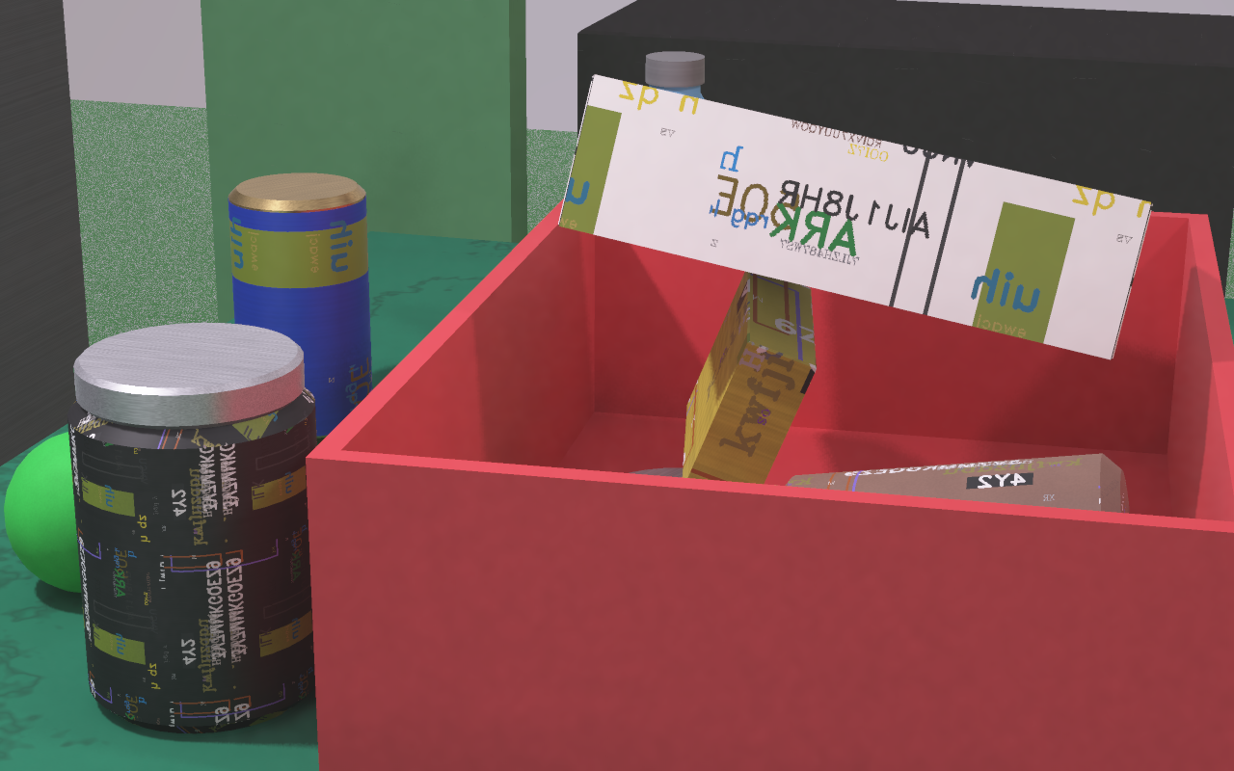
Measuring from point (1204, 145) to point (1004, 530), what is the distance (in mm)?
2276

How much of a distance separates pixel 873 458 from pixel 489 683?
370mm

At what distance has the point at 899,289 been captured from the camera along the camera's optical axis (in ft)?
2.622

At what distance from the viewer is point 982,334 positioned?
104.1 cm

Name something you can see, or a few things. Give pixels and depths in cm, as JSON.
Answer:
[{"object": "can", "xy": [308, 279], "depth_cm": 102.7}, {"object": "jar", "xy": [194, 524], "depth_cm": 74.0}]

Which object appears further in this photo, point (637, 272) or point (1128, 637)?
point (637, 272)

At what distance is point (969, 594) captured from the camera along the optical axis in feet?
2.178

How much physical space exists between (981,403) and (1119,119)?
6.152 feet

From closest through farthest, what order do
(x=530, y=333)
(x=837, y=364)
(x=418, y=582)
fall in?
1. (x=418, y=582)
2. (x=530, y=333)
3. (x=837, y=364)

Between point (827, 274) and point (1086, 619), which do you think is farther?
point (827, 274)

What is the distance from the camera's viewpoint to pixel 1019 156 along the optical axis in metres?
2.879

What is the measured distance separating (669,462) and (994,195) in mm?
282

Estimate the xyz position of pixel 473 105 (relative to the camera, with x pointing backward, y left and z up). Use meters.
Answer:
(-2.895, 0.192, 0.375)

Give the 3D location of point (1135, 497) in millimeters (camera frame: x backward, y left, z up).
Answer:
(-986, -236, -51)

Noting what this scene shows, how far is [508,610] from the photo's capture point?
0.699 meters

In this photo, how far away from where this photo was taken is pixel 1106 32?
3003 mm

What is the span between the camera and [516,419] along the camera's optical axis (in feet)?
3.065

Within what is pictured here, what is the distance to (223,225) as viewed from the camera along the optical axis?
305.4 centimetres
